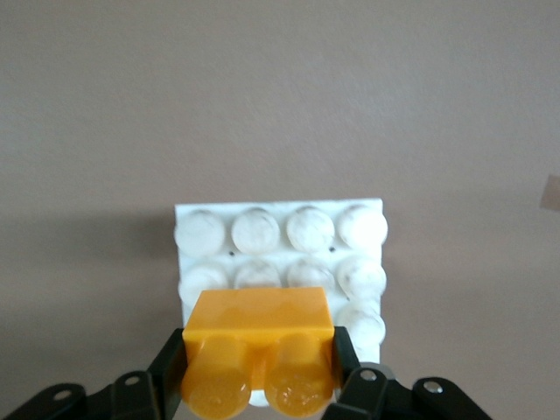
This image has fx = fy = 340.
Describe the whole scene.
A black gripper holds a yellow-orange toy brick with two round studs near the bottom of the view. Behind it is a white studded piece, partly hidden by the brick. The rest of the view is mostly a bare greyish-brown surface, with a small brown patch at the right edge.

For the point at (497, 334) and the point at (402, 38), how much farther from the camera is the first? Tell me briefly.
Roughly 32 mm farther from the camera.

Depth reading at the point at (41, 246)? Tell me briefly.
207 mm from the camera.

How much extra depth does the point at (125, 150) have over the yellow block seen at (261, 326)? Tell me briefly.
Estimated 61 mm.

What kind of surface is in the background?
It is a plain, greyish-brown surface with soft shadows on it.

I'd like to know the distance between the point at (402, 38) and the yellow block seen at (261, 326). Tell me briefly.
Roughly 186 mm in a straight line.

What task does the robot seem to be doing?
Stacking toy building bricks

